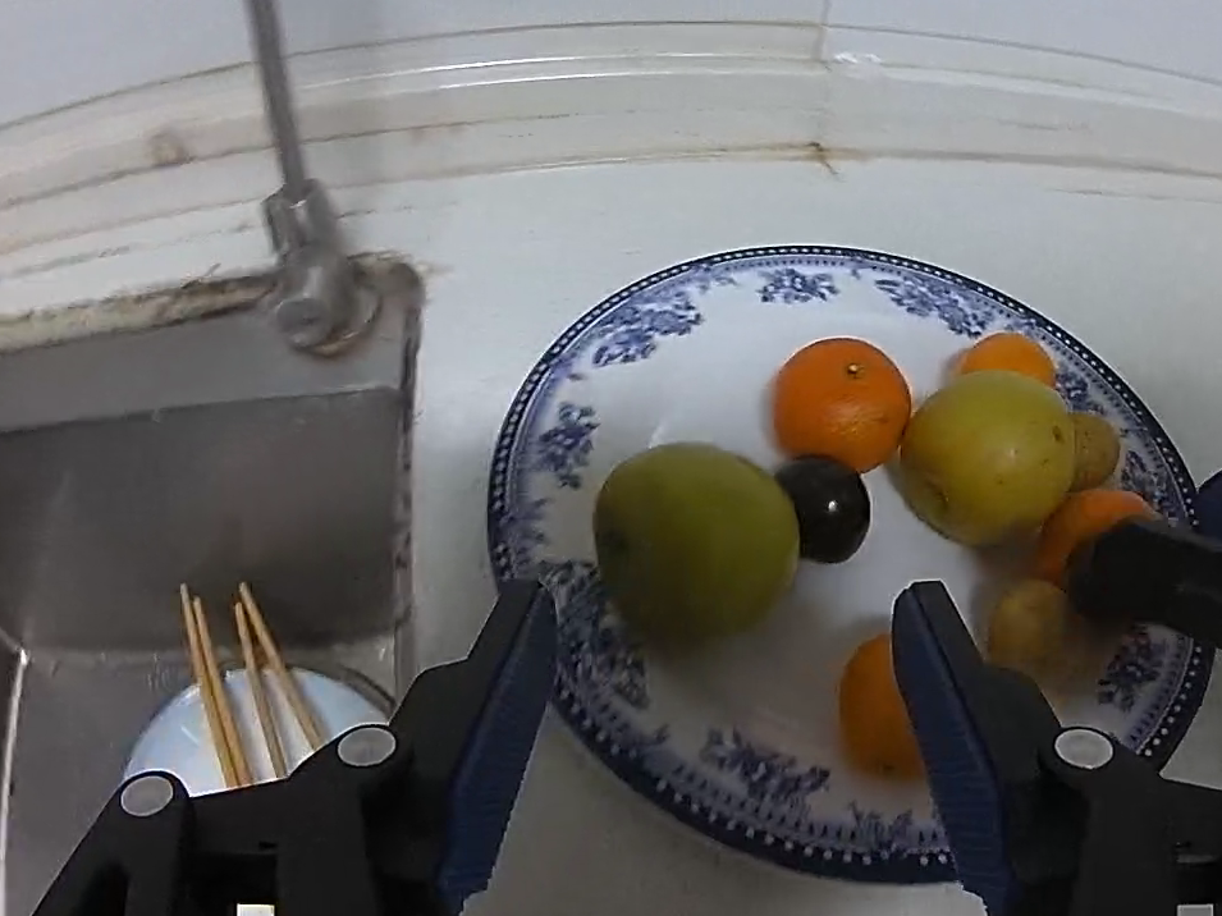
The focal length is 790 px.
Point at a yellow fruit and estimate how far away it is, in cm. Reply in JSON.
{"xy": [985, 461], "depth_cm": 19.3}
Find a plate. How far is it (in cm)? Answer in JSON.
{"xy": [730, 733], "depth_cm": 17.2}
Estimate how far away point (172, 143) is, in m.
0.272
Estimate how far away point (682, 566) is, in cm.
16.4
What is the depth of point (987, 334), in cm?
27.6
